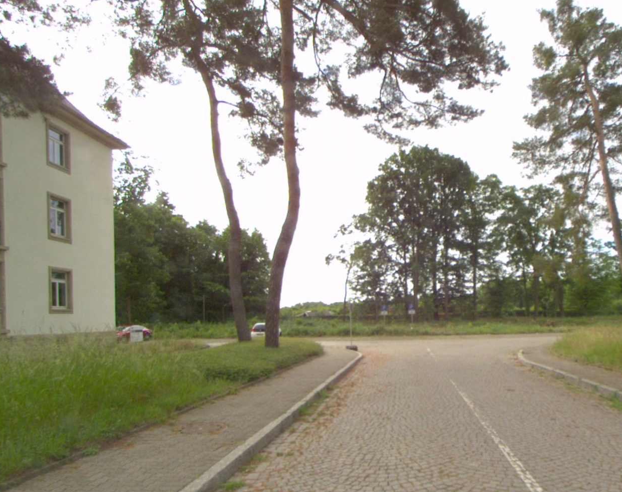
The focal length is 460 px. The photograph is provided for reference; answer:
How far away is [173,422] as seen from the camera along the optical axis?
7245mm

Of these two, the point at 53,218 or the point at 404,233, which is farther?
the point at 404,233

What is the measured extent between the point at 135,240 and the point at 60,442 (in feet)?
174

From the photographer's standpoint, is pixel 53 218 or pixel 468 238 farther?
pixel 468 238

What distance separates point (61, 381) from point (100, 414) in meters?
0.85

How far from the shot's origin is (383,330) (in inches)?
1567

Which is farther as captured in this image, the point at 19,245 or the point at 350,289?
the point at 350,289

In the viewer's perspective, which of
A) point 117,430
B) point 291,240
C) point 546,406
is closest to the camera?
point 117,430

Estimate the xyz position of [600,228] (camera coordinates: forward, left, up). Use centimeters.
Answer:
(2858, -1991, 143)

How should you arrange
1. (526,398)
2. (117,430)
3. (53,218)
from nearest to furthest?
(117,430), (526,398), (53,218)

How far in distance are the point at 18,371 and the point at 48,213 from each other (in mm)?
20586

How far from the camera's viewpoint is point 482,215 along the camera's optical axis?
6748 cm

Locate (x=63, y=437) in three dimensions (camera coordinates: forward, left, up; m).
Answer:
(5.79, 2.80, -2.27)

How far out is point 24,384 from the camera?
6489 mm

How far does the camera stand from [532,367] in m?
13.2

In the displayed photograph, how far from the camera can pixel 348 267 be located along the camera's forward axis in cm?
7187

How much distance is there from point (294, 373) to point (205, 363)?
2763mm

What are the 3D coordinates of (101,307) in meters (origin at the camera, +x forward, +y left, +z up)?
(27.95, 11.08, -3.61)

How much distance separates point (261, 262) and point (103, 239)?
4289 cm

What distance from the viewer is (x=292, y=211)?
55.5 feet

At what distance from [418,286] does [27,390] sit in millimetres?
65283

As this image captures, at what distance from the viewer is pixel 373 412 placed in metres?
7.99

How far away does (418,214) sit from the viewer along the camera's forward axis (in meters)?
67.6
